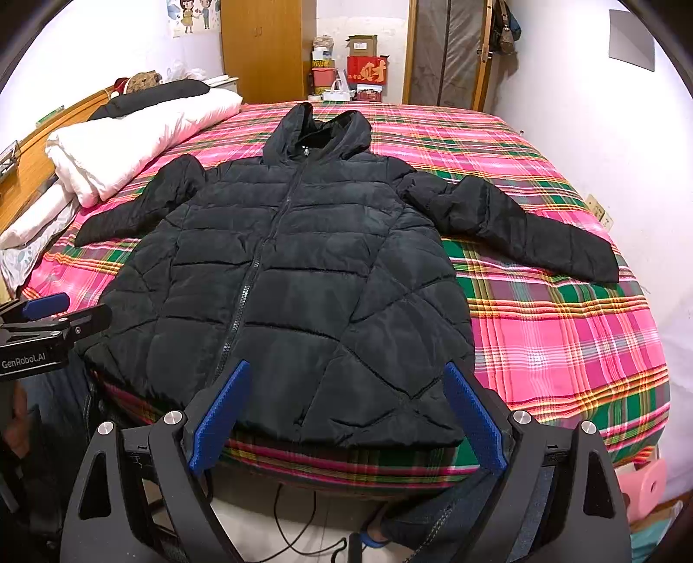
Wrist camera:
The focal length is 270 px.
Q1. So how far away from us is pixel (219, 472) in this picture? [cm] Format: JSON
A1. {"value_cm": 46.5}

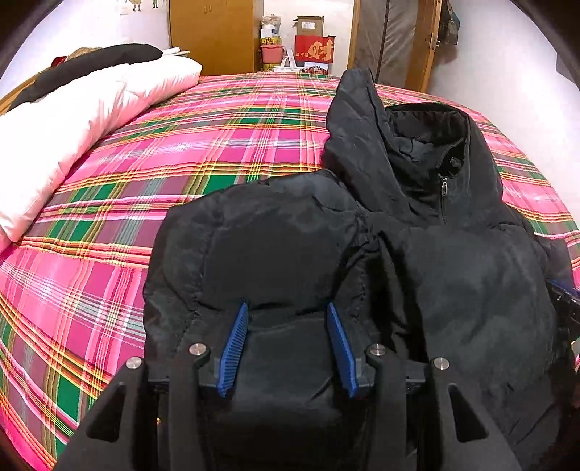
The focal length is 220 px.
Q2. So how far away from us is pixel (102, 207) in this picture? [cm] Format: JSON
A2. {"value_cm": 22.5}

